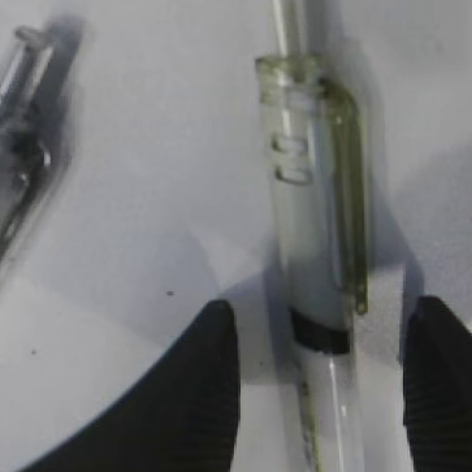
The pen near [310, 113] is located 1.7 in from the end effector's fingertips.
